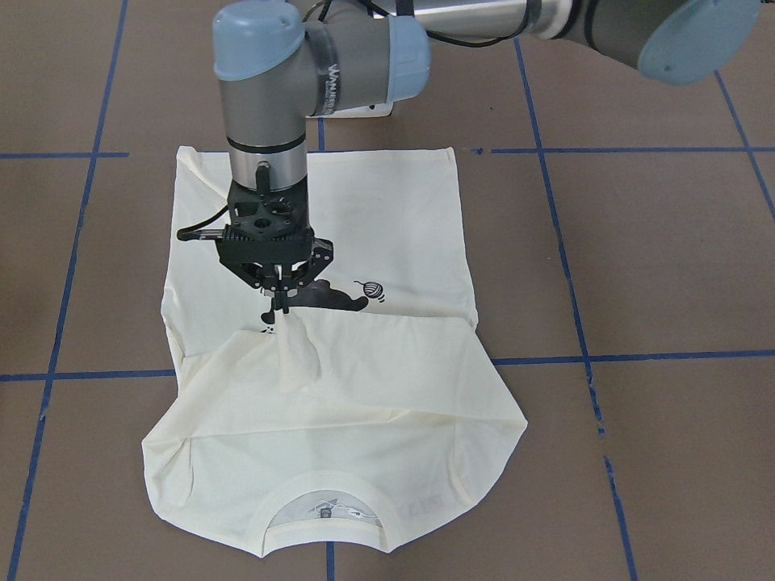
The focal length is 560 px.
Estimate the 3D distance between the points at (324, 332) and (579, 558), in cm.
44.7
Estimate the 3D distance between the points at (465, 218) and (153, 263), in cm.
52.0
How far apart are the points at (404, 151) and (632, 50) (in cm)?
43.3
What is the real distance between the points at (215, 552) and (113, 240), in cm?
50.7
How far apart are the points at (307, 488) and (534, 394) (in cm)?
35.5
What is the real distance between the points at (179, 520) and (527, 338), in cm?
56.4
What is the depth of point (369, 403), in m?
0.78
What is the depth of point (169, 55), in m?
1.08
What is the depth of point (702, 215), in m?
0.98
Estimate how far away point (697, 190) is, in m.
1.01
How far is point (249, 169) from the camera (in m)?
0.52
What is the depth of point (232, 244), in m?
0.50
